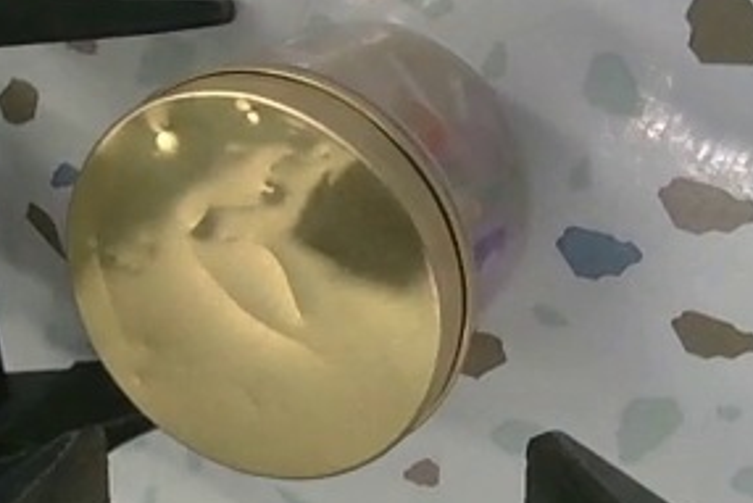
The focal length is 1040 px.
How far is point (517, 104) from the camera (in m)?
0.230
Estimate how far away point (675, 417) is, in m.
0.246
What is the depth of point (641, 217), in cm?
22.9
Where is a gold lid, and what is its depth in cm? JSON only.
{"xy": [264, 254], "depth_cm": 19.2}
